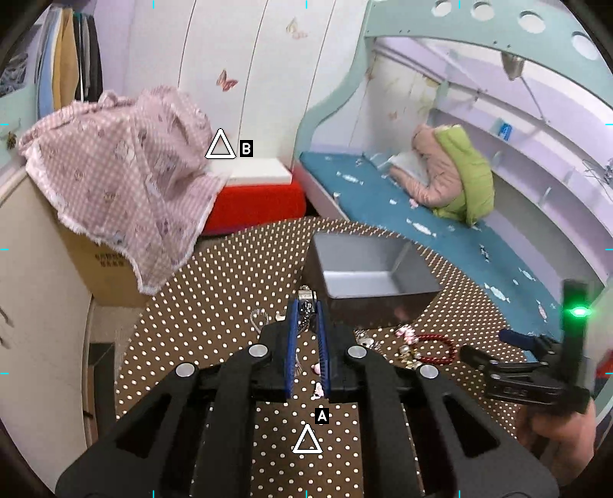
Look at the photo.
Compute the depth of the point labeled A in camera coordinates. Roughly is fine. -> 15 cm.
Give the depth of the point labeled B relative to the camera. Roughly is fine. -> 126 cm.
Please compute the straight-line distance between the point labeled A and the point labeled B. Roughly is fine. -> 146 cm.
